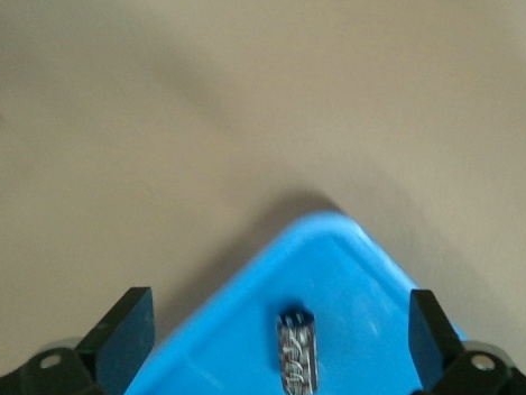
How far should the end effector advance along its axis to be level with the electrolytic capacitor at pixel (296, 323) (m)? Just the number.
0.150

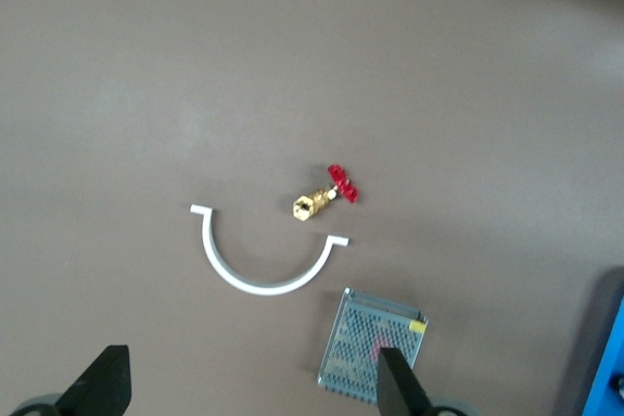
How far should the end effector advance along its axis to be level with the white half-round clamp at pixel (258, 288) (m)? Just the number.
0.357

